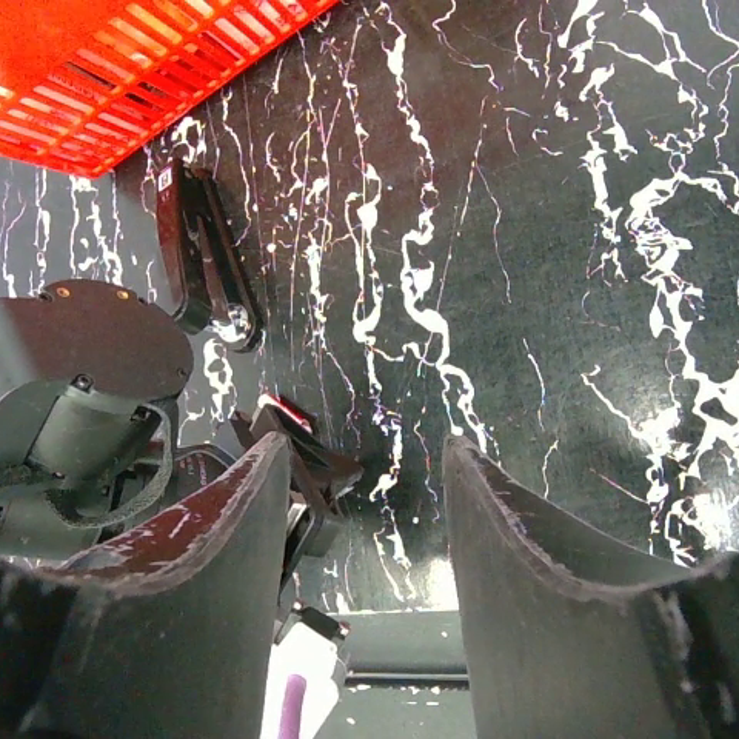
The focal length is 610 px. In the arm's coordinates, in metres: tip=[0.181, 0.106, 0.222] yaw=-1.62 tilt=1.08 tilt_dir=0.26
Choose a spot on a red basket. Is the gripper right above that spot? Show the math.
Red basket: pixel (59, 85)
Spot straight below the gripper: (560, 453)
Error right in the image: about -0.298 m
Error up in the image: about 0.251 m
Image right, in the arm's axes = (cos(yaw), sin(yaw)) = (cos(-1.62), sin(-1.62)) = (-0.049, -0.999)
Image up, in the arm's axes = (-sin(yaw), cos(yaw)) = (0.999, -0.049)
Move = error right * image right + error up * image up = -0.298 * (-0.049, -0.999) + 0.251 * (0.999, -0.049) = (0.265, 0.285) m
Goal = tip + move = (0.181, 0.106) + (0.265, 0.285) = (0.446, 0.391) m
Distance to move = sqrt(0.265^2 + 0.285^2) = 0.389 m
Lined up (within 0.02 m)? 0.389 >= 0.02, so no
